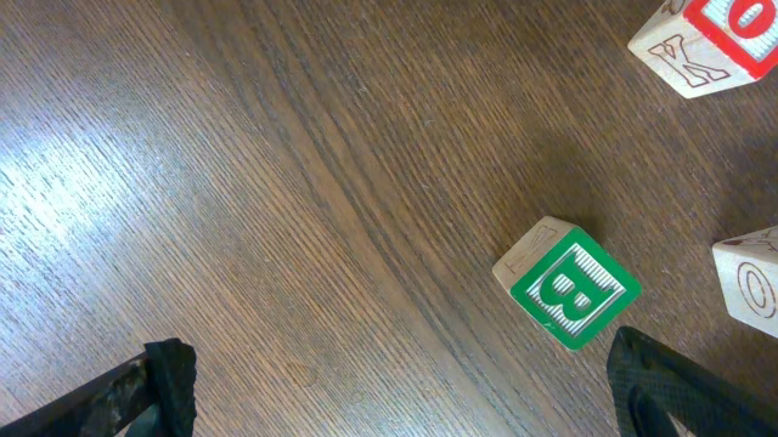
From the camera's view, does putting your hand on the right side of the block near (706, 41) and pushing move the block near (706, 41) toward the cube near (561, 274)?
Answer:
yes
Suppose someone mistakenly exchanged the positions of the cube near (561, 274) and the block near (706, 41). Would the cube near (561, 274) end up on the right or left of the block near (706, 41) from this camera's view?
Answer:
right
